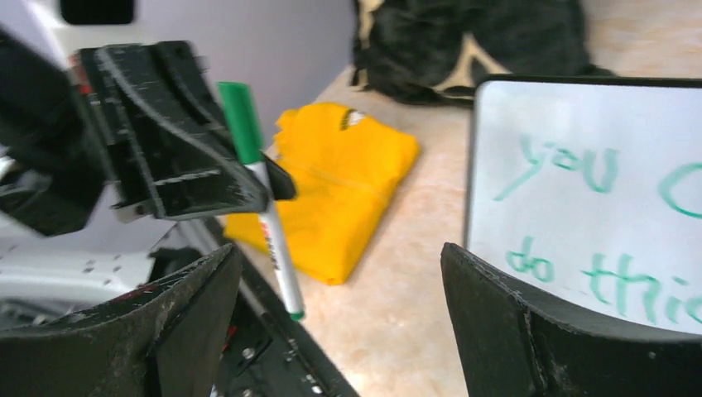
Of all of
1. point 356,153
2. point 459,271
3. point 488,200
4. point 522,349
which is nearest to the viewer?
point 522,349

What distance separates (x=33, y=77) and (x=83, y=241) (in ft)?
1.747

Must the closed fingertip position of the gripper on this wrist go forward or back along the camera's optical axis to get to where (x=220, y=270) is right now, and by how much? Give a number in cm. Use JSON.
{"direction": "back", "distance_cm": 3.1}

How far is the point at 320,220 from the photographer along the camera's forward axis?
1.717ft

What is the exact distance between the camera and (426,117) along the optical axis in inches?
23.46

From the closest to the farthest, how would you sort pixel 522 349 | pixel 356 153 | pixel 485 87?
1. pixel 522 349
2. pixel 485 87
3. pixel 356 153

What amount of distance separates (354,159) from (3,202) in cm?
40.8

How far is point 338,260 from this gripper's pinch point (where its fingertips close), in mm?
334

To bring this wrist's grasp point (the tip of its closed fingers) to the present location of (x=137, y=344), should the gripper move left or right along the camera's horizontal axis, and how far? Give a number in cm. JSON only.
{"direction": "left", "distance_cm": 4.0}

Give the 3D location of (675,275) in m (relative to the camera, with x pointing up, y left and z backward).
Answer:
(-0.053, -0.233, -0.254)

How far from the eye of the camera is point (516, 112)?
300 millimetres

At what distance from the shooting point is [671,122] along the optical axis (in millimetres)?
228

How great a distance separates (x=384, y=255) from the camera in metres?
0.483

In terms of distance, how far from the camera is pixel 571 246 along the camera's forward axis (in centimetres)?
30.3

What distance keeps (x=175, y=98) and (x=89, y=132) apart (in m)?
0.052

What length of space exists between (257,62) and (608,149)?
2.089ft

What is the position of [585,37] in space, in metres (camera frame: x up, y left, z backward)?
(0.217, -0.311, -0.470)

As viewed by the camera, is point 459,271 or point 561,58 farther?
point 561,58

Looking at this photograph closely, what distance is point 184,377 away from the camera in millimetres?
94

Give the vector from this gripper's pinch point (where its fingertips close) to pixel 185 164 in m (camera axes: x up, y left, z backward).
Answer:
(0.042, 0.092, -0.056)

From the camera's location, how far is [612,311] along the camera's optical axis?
29.5 cm

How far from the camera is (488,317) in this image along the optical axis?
10.0 centimetres

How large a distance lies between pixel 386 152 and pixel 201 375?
1.522 ft

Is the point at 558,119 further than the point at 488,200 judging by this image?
No

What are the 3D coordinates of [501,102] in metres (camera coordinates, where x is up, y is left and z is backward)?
(0.085, -0.129, -0.307)

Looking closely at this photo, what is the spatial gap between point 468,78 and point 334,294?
34.6cm

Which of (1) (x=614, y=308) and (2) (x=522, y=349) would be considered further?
(1) (x=614, y=308)
